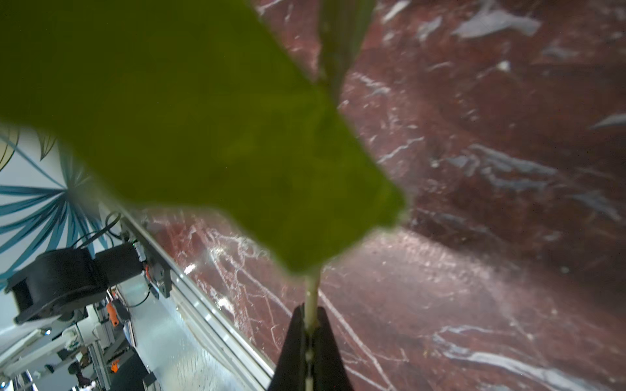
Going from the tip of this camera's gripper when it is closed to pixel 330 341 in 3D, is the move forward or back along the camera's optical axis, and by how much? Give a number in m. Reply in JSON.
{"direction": "back", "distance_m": 0.022}

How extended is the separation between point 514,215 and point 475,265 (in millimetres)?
28

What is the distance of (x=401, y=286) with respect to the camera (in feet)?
0.437

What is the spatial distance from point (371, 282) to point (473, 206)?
0.074 metres

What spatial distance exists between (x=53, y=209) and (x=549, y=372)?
2.835ft

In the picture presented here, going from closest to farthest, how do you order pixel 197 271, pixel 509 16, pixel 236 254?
pixel 509 16
pixel 236 254
pixel 197 271

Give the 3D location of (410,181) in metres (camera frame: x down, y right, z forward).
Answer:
(-0.005, 0.055, 0.116)

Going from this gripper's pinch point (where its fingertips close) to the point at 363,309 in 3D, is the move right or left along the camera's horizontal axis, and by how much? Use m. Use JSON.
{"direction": "right", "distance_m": 0.039}

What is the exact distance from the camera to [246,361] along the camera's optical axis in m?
0.283

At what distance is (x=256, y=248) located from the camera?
21.4cm

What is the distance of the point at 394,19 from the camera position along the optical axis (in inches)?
4.09

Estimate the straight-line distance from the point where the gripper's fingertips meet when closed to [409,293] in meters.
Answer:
0.071

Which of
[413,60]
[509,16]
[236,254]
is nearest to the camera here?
[509,16]

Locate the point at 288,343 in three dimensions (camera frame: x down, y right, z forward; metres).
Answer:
(0.047, -0.006, 0.073)

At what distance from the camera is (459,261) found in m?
0.112

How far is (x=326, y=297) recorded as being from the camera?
17.3 cm

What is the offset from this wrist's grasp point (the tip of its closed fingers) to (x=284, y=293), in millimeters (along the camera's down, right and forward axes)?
(37, -22, 109)

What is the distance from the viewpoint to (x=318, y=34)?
0.127 meters

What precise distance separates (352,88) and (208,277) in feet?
0.935

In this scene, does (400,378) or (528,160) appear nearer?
(528,160)

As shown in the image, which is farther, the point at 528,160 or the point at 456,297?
the point at 456,297

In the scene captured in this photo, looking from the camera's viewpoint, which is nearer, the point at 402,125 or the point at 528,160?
the point at 528,160

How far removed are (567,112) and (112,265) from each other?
53.9 centimetres

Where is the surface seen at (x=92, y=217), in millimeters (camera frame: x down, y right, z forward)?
(66, -602, 616)

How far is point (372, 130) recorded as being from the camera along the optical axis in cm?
12.2

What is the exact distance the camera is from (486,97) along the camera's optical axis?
3.58 inches

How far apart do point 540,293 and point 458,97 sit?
8.8cm
